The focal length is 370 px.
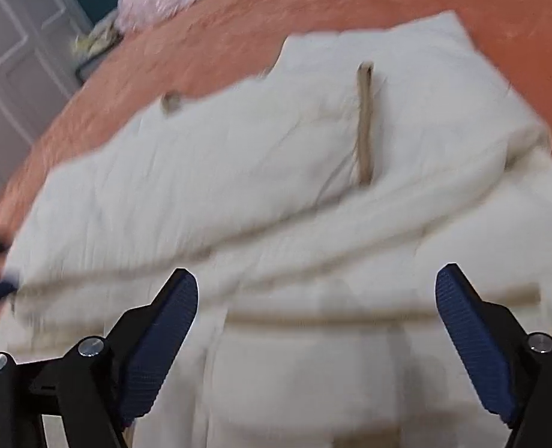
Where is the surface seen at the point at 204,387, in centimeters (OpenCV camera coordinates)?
(-4.0, 8.9, 18.5)

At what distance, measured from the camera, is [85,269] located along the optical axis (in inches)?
12.27

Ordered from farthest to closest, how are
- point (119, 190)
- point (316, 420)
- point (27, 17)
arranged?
point (27, 17) → point (119, 190) → point (316, 420)

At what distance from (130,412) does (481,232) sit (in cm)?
16.2

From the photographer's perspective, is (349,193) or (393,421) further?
(349,193)

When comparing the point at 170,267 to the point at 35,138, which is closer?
the point at 170,267

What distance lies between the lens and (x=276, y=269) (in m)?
0.212

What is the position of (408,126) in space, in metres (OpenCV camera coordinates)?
(0.084, -0.061, 0.219)

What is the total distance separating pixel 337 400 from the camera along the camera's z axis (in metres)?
0.147

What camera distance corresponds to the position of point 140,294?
262mm

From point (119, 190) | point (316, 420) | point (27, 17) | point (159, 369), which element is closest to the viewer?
point (159, 369)

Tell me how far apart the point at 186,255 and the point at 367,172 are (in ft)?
0.460

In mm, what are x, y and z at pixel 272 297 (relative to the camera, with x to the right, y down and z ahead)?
(-3, 40, 201)

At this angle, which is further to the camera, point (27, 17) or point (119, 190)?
point (27, 17)

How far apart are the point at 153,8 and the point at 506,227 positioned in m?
1.367

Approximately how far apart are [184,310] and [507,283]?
13.3cm

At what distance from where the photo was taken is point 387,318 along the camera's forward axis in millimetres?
160

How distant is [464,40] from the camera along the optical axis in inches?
9.84

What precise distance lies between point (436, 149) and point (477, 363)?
0.491 ft

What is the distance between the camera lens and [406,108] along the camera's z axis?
0.752 feet

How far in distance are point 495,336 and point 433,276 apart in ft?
0.290

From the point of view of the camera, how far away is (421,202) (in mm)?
185

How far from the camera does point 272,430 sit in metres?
0.151
